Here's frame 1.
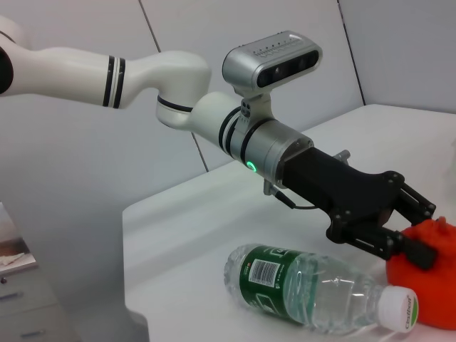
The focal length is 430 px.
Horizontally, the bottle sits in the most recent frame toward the right.
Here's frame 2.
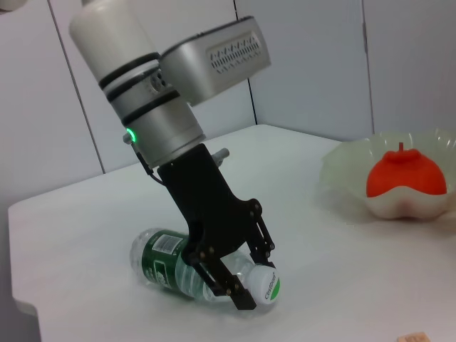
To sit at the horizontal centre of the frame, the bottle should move right.
